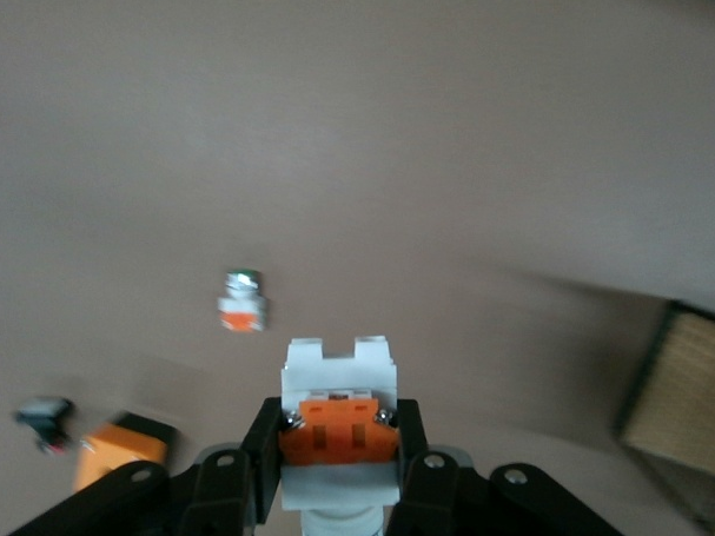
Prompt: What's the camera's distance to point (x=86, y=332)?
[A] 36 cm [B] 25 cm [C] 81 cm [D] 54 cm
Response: D

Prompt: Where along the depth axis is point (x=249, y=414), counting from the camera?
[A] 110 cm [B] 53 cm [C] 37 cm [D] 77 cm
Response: B

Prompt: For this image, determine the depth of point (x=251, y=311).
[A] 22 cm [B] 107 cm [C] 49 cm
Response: C

